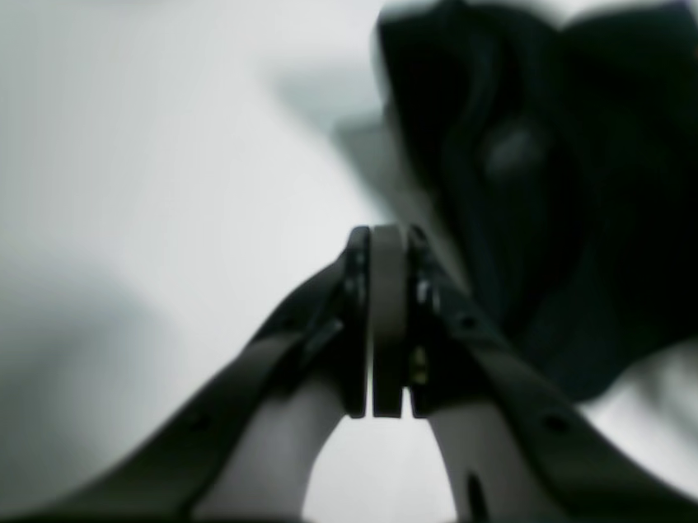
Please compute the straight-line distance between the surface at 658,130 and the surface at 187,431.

0.296 m

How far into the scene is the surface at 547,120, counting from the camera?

0.248 m

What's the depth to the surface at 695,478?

0.207 m

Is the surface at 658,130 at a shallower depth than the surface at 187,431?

no

